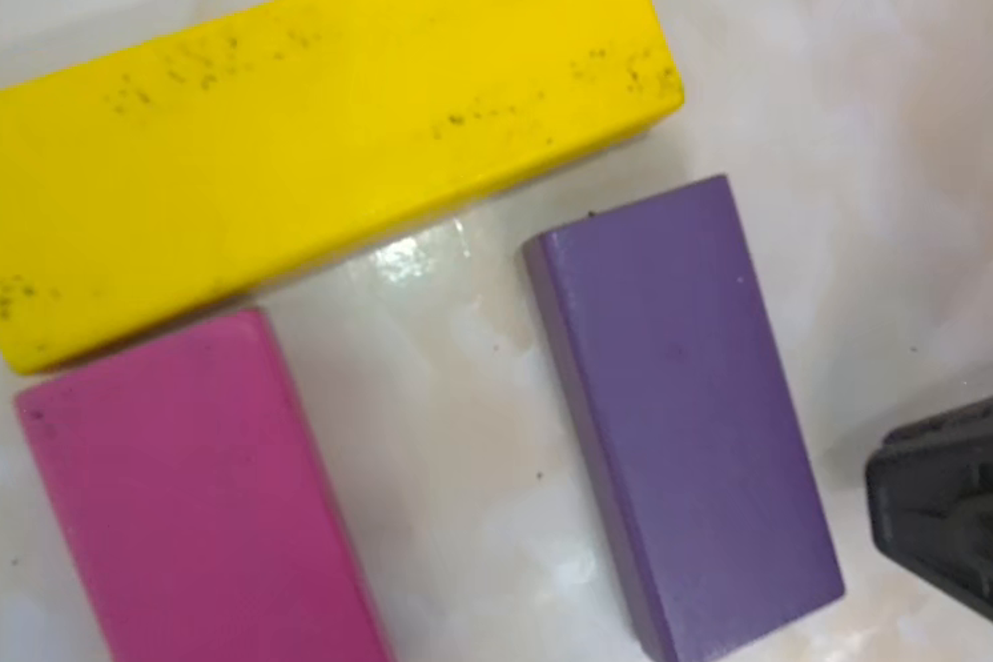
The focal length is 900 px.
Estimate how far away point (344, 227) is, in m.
0.110
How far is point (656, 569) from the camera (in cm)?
12.0
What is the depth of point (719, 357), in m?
0.124
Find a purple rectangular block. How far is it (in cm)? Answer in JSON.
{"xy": [647, 285], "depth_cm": 12.1}
